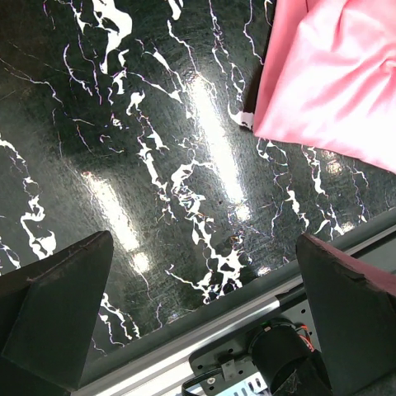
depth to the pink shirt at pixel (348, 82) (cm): 29.1
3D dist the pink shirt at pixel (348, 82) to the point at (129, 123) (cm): 20.3
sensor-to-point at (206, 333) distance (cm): 37.9
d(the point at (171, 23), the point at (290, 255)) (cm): 26.9
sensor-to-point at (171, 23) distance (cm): 26.8
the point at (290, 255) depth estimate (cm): 37.0
